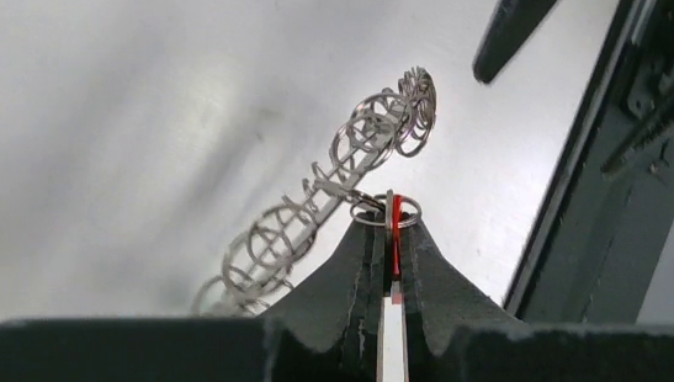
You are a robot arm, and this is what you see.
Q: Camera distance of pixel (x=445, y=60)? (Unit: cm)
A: Looks like 39.3 centimeters.
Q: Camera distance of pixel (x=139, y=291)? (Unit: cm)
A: Looks like 34.2 centimeters.
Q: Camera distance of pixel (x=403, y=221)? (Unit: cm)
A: Looks like 13.3 centimeters.
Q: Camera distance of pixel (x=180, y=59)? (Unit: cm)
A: Looks like 33.6 centimeters.
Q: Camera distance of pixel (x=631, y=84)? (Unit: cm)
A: Looks like 45.0 centimeters.
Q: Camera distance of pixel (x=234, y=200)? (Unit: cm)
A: Looks like 35.4 centimeters.
